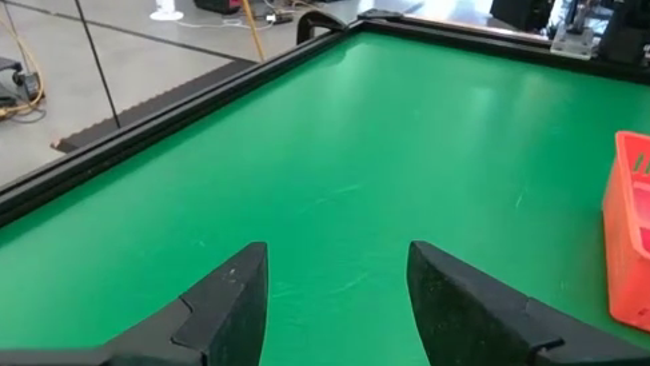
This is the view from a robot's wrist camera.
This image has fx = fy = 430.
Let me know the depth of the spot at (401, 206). about 327 mm
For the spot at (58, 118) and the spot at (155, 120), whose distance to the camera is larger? the spot at (58, 118)
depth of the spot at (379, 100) about 487 mm
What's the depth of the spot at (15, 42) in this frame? about 2938 mm
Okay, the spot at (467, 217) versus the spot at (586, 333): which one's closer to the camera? the spot at (586, 333)
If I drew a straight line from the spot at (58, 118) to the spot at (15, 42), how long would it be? about 1393 mm
